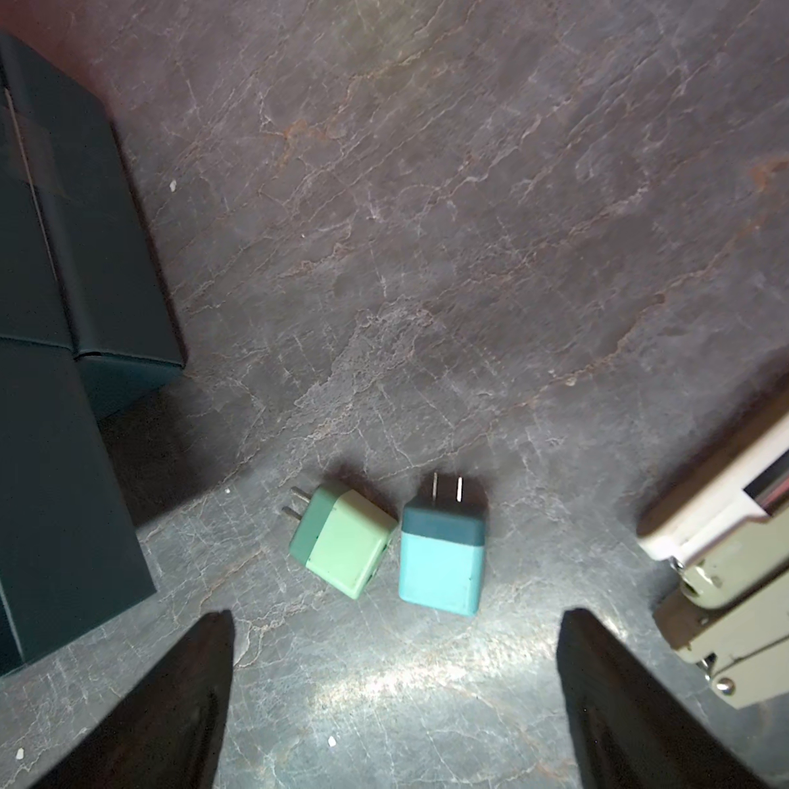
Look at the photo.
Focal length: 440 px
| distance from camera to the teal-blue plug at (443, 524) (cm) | 21 |
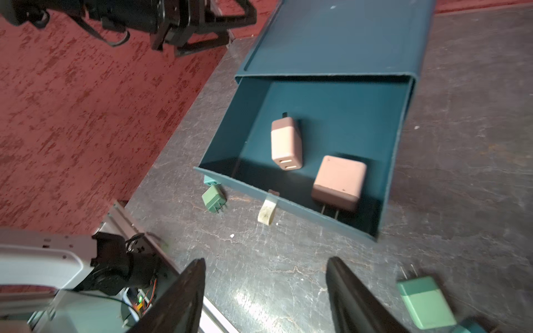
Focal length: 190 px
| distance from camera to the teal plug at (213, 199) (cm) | 42 |
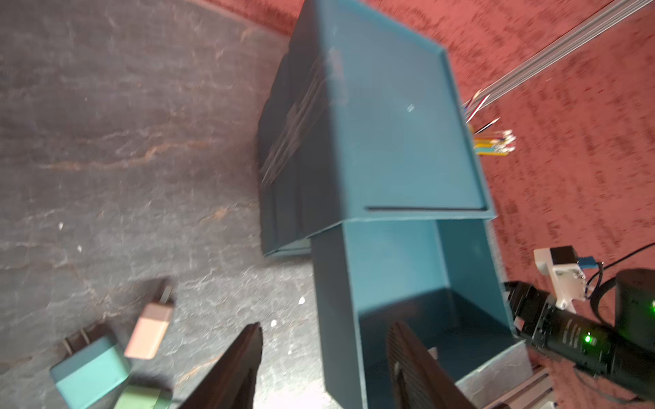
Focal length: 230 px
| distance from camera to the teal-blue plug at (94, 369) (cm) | 21 |
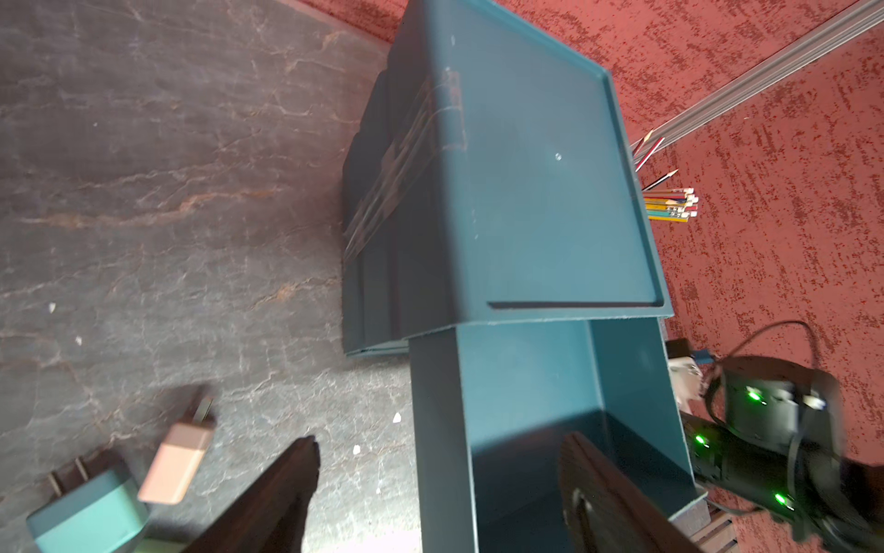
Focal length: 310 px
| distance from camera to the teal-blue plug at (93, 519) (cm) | 20 |
